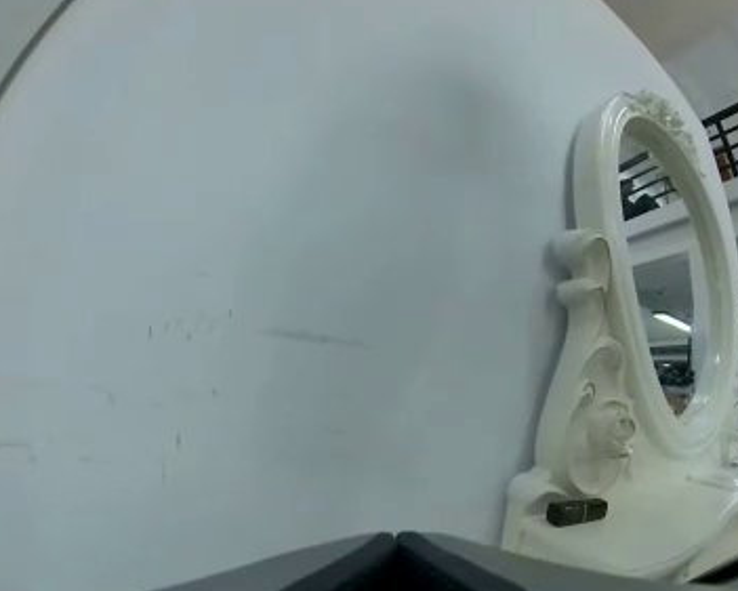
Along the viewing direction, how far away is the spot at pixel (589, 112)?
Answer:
43.6cm
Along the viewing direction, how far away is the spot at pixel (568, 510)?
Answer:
21.8cm
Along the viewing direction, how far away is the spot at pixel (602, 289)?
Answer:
31.4cm
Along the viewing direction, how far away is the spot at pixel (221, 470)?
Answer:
22.6cm
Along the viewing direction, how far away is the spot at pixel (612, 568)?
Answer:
14.0cm
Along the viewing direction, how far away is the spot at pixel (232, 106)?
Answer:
31.0cm
